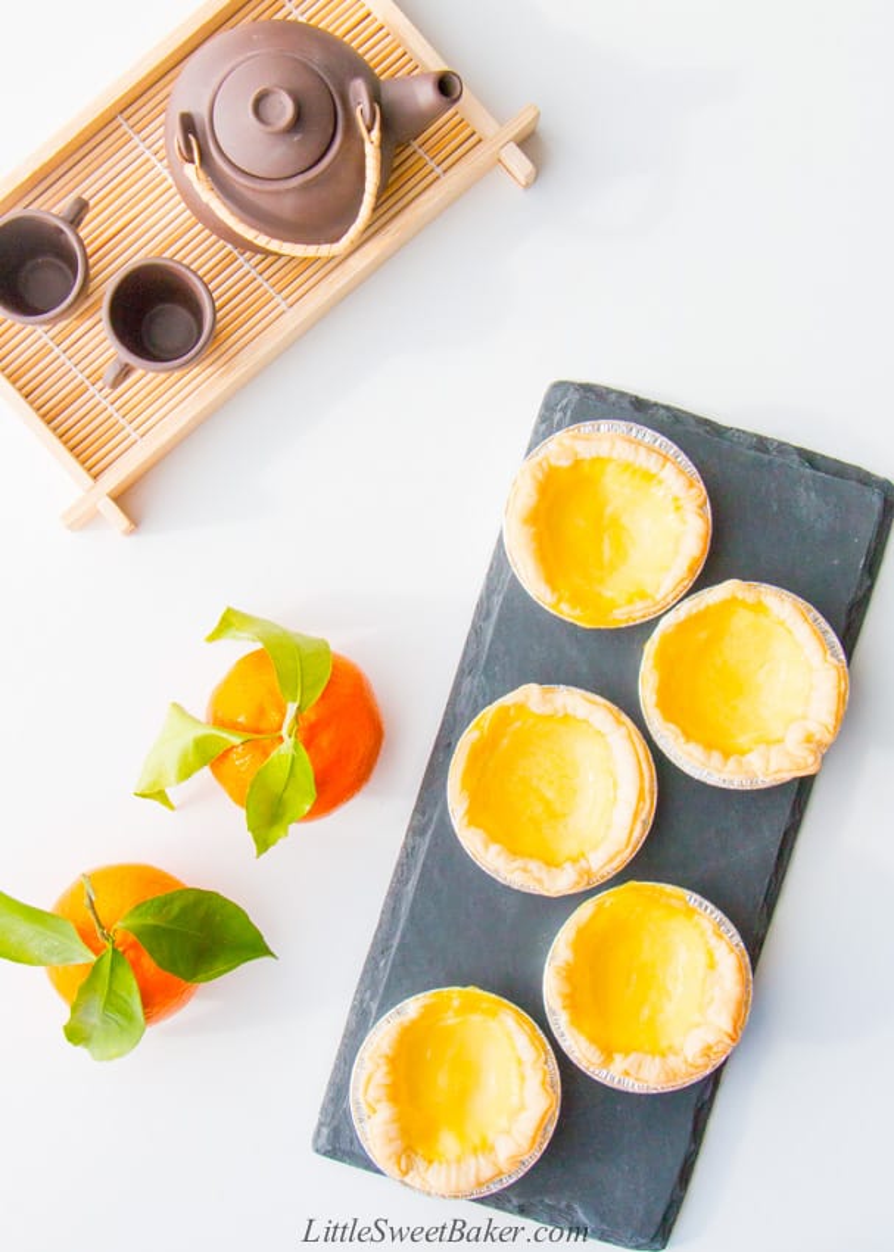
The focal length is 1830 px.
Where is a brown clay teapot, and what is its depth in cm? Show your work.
Pixel: (292, 136)
Opposite edges: (168, 159), (454, 103)
Span in the image = √((454 − 168)² + (159 − 103)²) = 291 px
Physical span ≈ 10.5 cm
Depth = focal length × physical span ÷ span in the image = 1830 × 10.5 ÷ 291 = 66.0 cm
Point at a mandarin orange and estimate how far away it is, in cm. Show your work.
Pixel: (315, 728)
Opposite edges: (208, 712), (380, 746)
Span in the image = √((380 − 208)² + (746 − 712)²) = 175 px
Physical span ≈ 6.5 cm
Depth = focal length × physical span ÷ span in the image = 1830 × 6.5 ÷ 175 = 68.0 cm
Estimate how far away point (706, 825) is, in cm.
70.4
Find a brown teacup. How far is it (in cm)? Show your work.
Pixel: (156, 317)
Opposite edges: (115, 386), (186, 265)
Span in the image = √((186 − 115)² + (386 − 265)²) = 140 px
Physical span ≈ 5.4 cm
Depth = focal length × physical span ÷ span in the image = 1830 × 5.4 ÷ 140 = 70.6 cm
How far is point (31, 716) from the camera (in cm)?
74.4
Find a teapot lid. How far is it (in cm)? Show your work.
Pixel: (274, 115)
Opposite edges: (258, 53), (289, 177)
Span in the image = √((289 − 258)² + (177 − 53)²) = 128 px
Physical span ≈ 4.6 cm
Depth = focal length × physical span ÷ span in the image = 1830 × 4.6 ÷ 128 = 65.8 cm
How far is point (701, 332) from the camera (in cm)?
74.6
